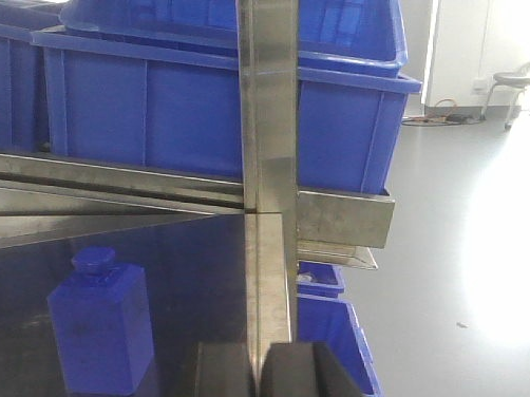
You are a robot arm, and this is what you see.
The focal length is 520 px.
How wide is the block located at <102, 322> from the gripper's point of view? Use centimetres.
5.8 cm.
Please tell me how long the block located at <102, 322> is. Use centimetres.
9.2 cm.
